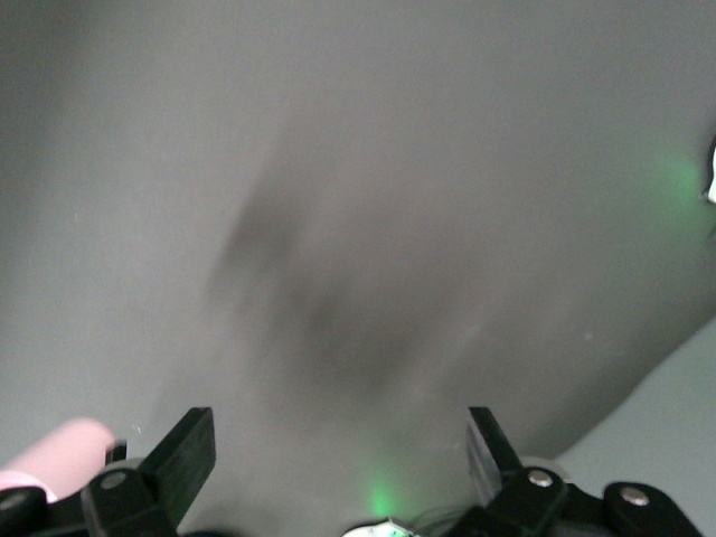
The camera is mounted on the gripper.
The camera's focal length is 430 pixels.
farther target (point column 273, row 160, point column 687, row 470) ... Point column 687, row 470
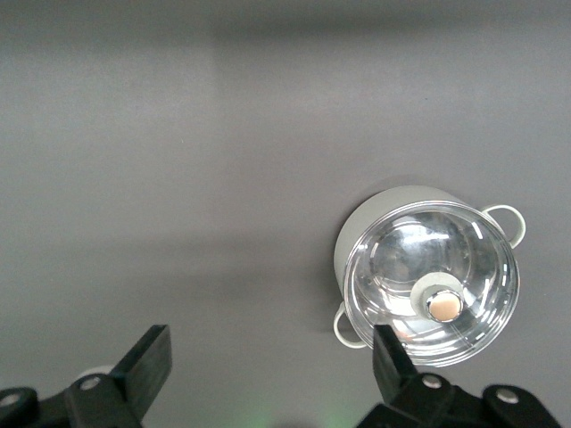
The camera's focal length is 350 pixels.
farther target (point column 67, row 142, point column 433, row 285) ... Point column 67, row 142
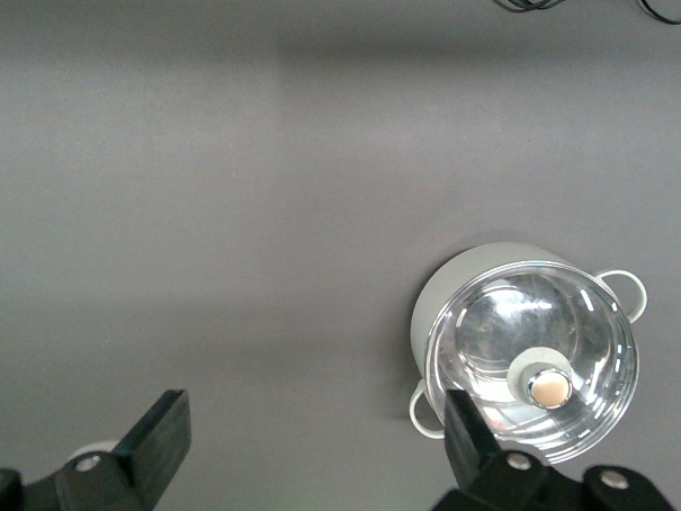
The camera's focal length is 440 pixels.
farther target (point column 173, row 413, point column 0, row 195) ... Point column 0, row 195
